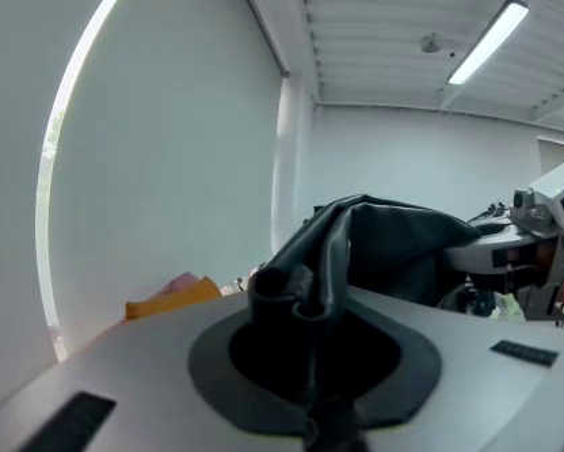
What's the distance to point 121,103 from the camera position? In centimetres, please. Roughly 49.7 cm.
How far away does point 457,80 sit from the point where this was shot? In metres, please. The depth is 1.285 m.
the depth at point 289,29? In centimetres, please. I'd estimate 126.5 cm.
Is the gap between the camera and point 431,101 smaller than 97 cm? No
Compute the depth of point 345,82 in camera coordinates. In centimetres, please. Somewhere near 227.0 cm.
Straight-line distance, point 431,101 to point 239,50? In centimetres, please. About 281.3 cm apart.
